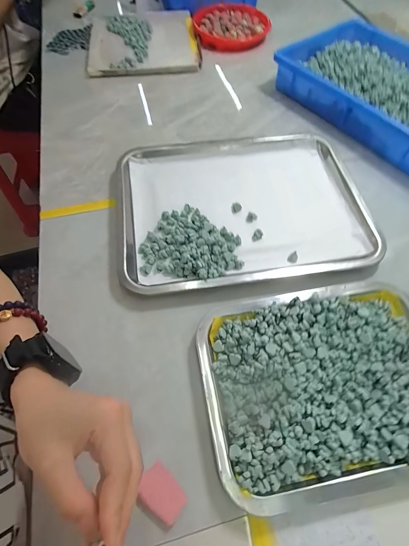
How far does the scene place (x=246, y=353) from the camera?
29.6cm

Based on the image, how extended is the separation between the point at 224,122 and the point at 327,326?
16.31 inches

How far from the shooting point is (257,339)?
303mm

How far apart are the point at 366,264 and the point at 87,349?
1.176 feet

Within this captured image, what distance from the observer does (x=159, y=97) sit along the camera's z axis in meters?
0.567

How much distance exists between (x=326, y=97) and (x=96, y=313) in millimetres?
534

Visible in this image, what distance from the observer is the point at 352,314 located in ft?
1.060

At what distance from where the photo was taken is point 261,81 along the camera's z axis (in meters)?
0.600

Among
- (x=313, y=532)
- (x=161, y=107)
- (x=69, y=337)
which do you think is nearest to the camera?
(x=313, y=532)

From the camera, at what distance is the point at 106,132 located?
51.7 centimetres

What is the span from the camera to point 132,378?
310mm

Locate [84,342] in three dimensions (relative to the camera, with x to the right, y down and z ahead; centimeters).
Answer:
(-13.6, 8.0, 32.2)

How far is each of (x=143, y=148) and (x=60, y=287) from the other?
0.259 metres

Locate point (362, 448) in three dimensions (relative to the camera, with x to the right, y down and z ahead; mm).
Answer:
(145, 162, 260)

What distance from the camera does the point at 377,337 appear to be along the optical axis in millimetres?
315

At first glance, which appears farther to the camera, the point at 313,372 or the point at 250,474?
the point at 313,372

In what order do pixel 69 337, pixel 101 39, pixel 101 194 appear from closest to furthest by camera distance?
pixel 69 337
pixel 101 194
pixel 101 39

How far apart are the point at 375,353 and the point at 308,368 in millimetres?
82

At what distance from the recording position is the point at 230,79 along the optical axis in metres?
0.605

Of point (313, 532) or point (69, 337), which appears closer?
point (313, 532)

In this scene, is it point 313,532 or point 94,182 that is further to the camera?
point 94,182

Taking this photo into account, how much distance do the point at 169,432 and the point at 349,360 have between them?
0.679ft

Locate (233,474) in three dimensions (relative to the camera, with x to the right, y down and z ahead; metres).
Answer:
(0.026, 0.181, 0.253)
